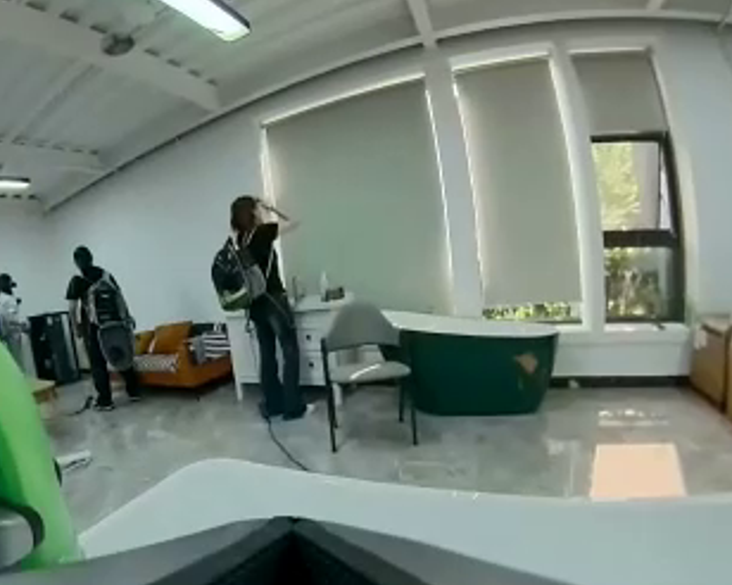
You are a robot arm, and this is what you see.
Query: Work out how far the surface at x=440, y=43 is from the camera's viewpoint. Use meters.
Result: Close to 2.70 m.
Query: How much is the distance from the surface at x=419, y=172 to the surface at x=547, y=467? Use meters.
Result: Straight line: 2.27 m.
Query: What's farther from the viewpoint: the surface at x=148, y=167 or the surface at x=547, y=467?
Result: It would be the surface at x=148, y=167.
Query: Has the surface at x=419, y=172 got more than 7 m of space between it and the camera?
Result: no
